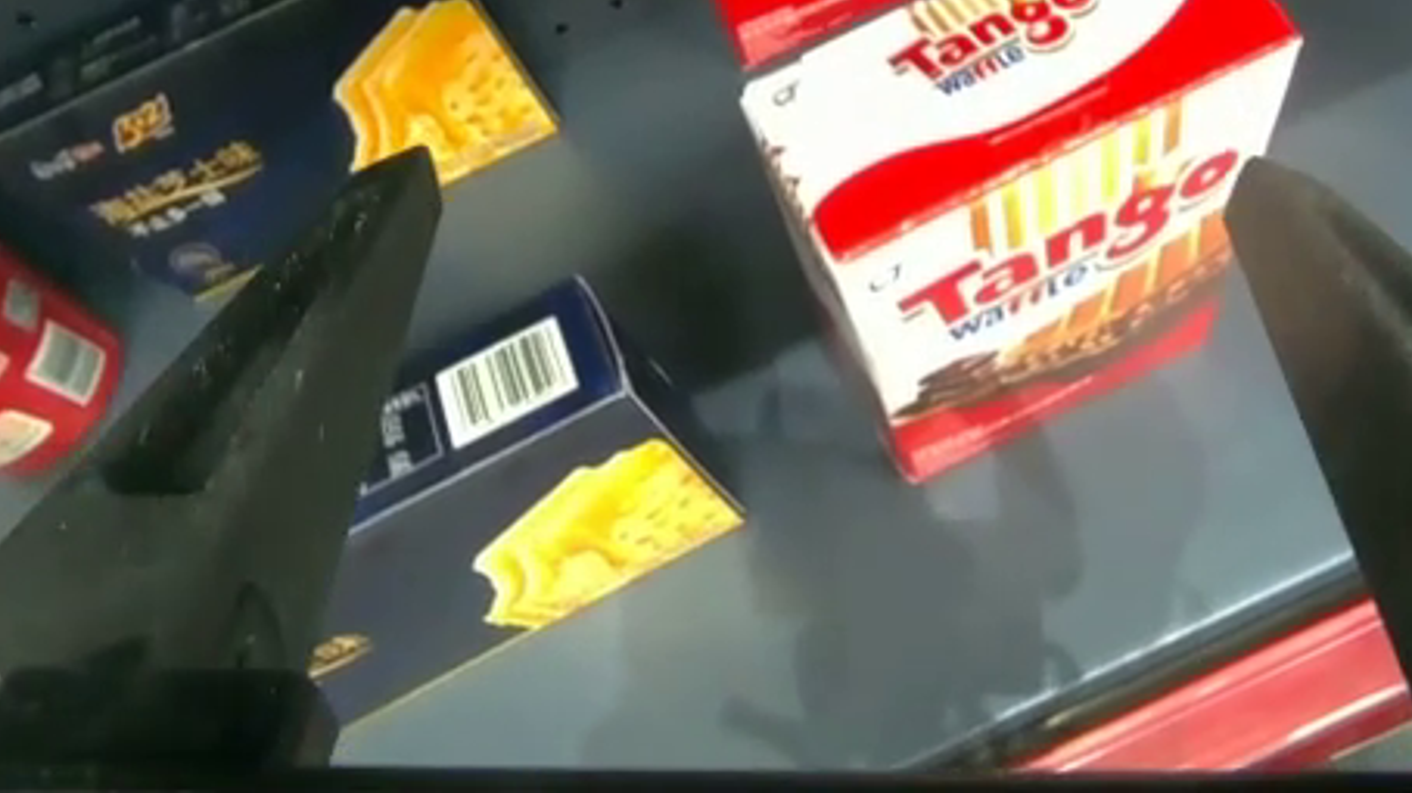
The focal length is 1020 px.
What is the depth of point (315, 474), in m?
0.087
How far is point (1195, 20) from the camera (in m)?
0.193
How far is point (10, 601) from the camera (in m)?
0.065
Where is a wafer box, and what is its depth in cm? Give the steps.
Position in the image: (181, 129)
Endpoints: (44, 211), (479, 3)
Size in pixels = √((479 - 44)² + (211 - 3)²) = 482 px
Real size ≈ 16.1 cm
Depth = focal length × real size / size in pixels = 1020 × 16.1 / 482 = 34.1 cm
